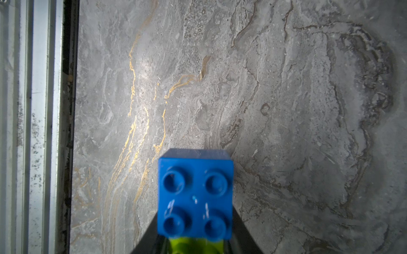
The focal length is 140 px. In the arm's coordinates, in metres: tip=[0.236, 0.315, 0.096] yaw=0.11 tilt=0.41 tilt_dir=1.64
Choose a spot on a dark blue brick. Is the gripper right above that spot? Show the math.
Dark blue brick: at (196, 192)
Spot straight below the gripper: (198, 205)
Gap right in the image ≈ -0.001 m
Gap up in the image ≈ 0.025 m
Image right, in the arm's axes = (cos(yaw), sin(yaw)) = (cos(0.11), sin(0.11)) = (0.994, 0.110)
Image up, in the arm's axes = (-sin(yaw), cos(yaw)) = (-0.110, 0.994)
Move = gap right * image right + gap up * image up = -0.001 * (0.994, 0.110) + 0.025 * (-0.110, 0.994) = (-0.004, 0.025) m
New position = tip + move = (0.236, 0.315) + (-0.004, 0.025) = (0.232, 0.340) m
Length of the move = sqrt((-0.004)^2 + 0.025^2) = 0.025 m
Lined up (within 0.02 m)? 0.025 >= 0.02, so no
